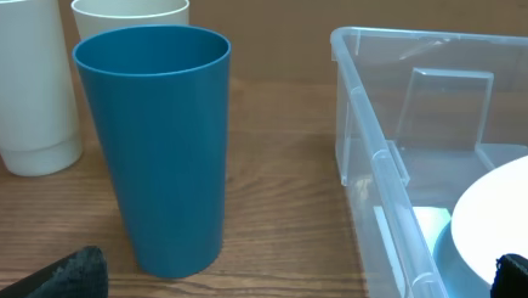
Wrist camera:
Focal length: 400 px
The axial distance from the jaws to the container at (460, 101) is 34.3 cm.
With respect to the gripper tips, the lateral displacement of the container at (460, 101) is 17.8 cm to the right.
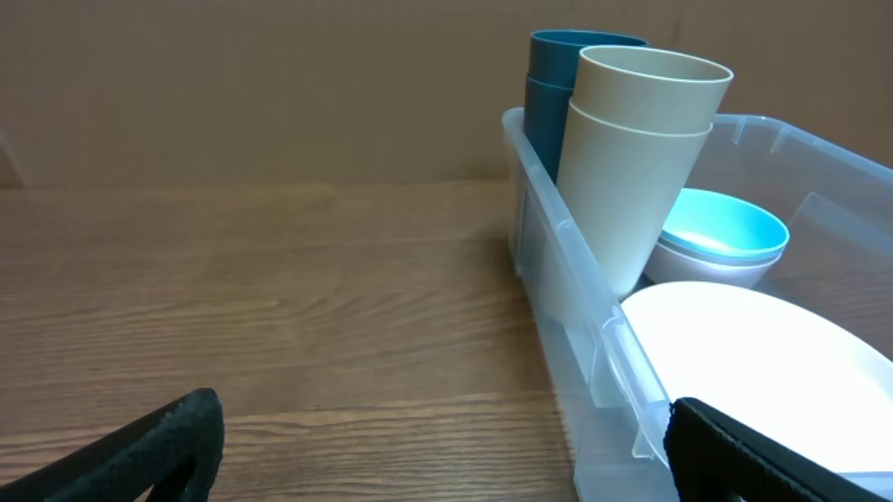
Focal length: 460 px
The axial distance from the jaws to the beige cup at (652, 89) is 19.3 cm.
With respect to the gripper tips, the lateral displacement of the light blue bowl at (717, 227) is 25.5 cm to the right.
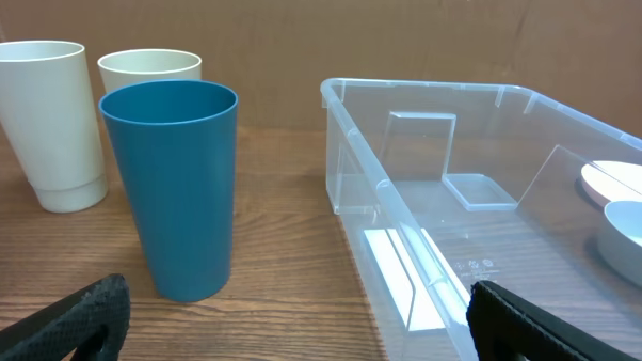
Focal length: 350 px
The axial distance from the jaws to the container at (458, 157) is 34.6 cm.
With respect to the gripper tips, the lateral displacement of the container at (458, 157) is 20.6 cm to the right.
